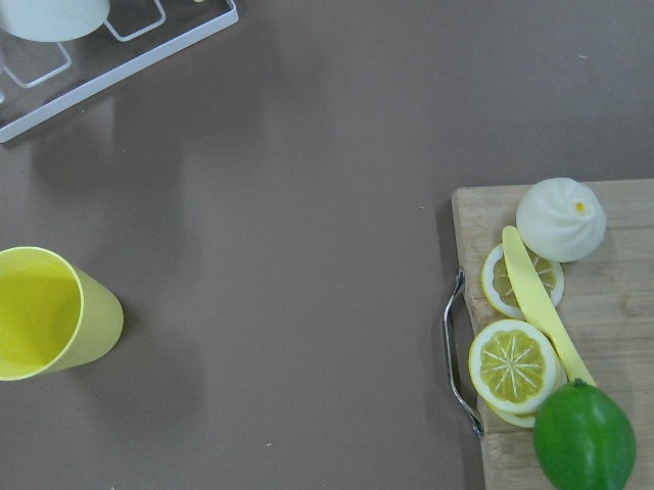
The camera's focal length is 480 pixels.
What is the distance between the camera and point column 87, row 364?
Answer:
354 mm.
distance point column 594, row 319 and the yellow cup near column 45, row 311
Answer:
393 mm.
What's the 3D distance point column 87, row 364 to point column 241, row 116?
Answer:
226 mm.
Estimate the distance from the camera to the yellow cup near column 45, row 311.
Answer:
342 mm.
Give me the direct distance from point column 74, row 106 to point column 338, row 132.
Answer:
222 mm.
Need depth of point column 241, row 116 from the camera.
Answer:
391 mm.
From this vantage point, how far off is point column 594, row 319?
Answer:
338 mm.
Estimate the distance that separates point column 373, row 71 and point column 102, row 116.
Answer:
228 mm.
